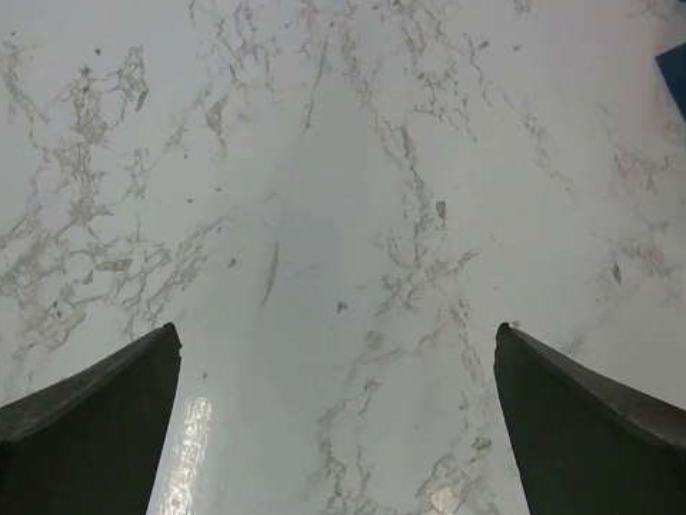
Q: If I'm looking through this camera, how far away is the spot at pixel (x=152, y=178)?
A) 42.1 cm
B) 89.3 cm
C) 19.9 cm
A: A
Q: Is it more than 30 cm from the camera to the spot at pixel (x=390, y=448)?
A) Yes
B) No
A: A
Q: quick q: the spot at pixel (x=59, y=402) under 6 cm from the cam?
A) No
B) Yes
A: A
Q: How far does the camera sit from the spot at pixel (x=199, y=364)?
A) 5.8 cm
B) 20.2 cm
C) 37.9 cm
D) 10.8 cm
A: C
